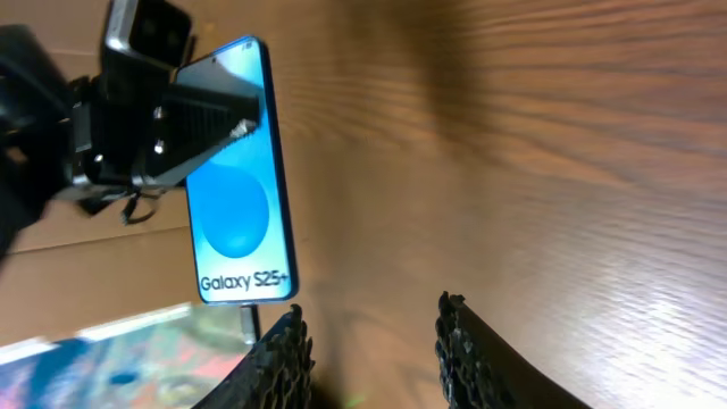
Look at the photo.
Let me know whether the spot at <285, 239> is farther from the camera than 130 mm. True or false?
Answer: true
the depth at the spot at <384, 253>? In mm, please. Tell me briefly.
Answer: Roughly 368 mm from the viewpoint.
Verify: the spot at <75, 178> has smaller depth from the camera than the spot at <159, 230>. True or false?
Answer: true
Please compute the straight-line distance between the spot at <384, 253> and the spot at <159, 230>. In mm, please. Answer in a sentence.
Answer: It's about 714 mm.
